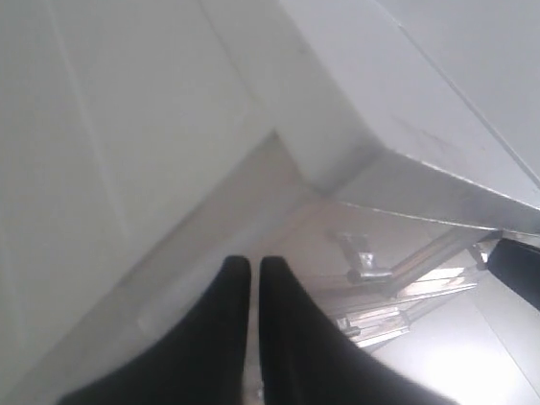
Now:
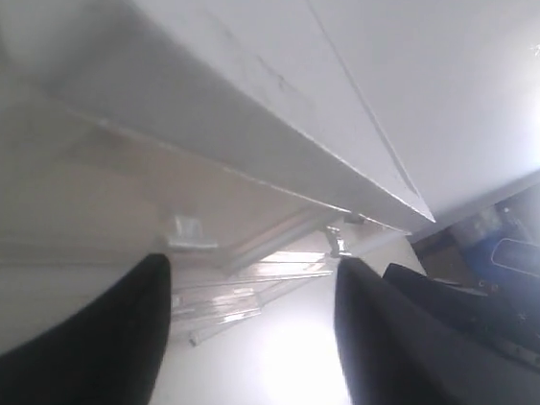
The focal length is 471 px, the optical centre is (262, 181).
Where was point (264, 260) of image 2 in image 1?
[417, 281]
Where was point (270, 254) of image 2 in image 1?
[423, 276]
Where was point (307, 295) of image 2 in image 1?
[444, 310]
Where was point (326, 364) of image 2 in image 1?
[478, 379]
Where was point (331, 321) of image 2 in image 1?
[474, 336]
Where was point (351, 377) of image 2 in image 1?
on the gripper
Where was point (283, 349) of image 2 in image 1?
[432, 367]
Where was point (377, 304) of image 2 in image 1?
on the gripper
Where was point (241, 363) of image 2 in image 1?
hidden
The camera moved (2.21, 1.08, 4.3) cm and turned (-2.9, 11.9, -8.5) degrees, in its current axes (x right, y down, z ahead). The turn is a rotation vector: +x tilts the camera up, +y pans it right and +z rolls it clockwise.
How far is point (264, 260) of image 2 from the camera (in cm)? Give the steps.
Same point in image 1: (417, 281)
Lens distortion: small
Corrected for the turn = (417, 281) rotated by (2.9, -11.9, 8.5) degrees = (300, 266)
Parallax in x = 300 − 264 = 36 px
Pixels from centre = 300 − 262 = 38 px
Depth = (focal length × move right − pixels from centre × move ahead) / parallax = (471 × 2.21 − 38 × 4.3) / 36 = (1040.91 − 163.4) / 36 = 877.51 / 36 = 24.4 cm
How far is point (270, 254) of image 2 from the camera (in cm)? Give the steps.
Same point in image 1: (423, 276)
Lens distortion: small
Corrected for the turn = (423, 276) rotated by (2.9, -11.9, 8.5) degrees = (306, 262)
Parallax in x = 306 − 270 = 36 px
Pixels from centre = 306 − 262 = 44 px
Depth = (focal length × move right − pixels from centre × move ahead) / parallax = (471 × 2.21 − 44 × 4.3) / 36 = (1040.91 − 189.2) / 36 = 851.71 / 36 = 23.7 cm
